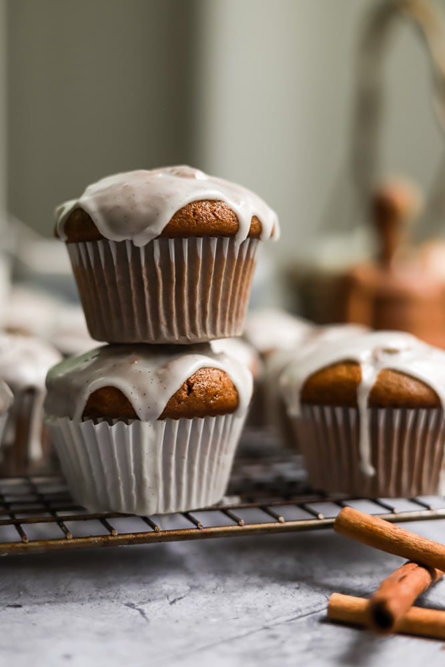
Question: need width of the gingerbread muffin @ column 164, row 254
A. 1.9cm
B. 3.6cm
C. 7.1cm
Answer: C. 7.1cm

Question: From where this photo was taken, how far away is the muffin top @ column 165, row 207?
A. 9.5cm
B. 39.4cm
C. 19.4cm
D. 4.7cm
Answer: B. 39.4cm

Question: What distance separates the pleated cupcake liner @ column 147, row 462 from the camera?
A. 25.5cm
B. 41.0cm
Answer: B. 41.0cm

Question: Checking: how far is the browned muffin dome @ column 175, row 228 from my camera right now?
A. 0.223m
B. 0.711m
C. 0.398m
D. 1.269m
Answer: C. 0.398m

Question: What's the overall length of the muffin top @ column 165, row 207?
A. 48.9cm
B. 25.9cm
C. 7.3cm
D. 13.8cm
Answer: C. 7.3cm

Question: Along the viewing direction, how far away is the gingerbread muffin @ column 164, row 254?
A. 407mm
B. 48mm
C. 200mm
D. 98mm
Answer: A. 407mm

